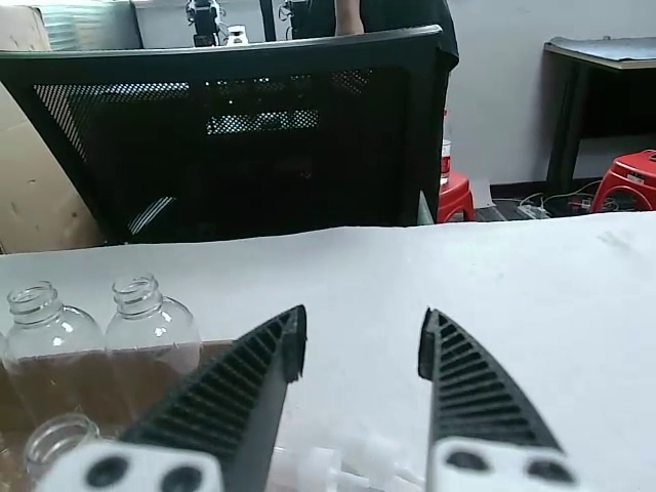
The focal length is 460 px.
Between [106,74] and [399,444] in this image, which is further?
[106,74]

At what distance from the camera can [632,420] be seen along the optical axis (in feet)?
0.926

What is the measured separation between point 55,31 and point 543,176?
2.199 metres

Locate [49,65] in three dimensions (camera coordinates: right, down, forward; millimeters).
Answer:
(-299, -188, 479)

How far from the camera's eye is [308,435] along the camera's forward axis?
0.284m

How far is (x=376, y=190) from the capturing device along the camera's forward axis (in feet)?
2.071

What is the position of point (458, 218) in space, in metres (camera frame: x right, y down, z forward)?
(0.433, -0.100, 1.668)

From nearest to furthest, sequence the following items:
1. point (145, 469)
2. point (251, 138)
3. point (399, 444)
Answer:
point (145, 469) < point (399, 444) < point (251, 138)

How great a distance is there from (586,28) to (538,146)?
0.549 m

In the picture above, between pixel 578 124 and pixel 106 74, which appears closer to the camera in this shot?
pixel 106 74

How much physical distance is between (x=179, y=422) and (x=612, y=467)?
0.871 ft

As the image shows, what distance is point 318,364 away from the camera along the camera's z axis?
328 millimetres

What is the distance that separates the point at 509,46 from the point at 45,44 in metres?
1.810

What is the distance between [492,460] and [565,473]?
1.2cm

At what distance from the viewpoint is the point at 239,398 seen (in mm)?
97

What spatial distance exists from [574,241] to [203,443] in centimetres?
44.5

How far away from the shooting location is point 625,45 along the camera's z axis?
192.1cm

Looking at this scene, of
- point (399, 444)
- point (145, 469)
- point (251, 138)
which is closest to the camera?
point (145, 469)

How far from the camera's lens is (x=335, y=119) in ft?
1.806

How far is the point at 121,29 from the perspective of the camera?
1933 mm

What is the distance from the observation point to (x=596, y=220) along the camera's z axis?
0.482 m

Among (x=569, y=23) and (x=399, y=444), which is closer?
(x=399, y=444)

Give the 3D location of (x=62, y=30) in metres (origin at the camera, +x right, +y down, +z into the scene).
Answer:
(-0.875, -0.685, 1.461)
